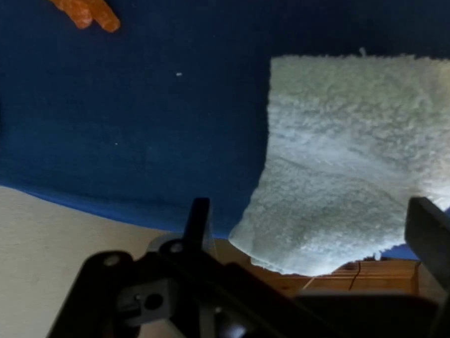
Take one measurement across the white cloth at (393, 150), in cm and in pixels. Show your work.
Real size ≈ 8.8 cm
Endpoints: (393, 56), (393, 247)
Size in pixels = 247 - 56 = 191 px
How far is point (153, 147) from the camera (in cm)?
22.2
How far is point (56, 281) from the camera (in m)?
0.786
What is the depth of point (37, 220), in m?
0.723
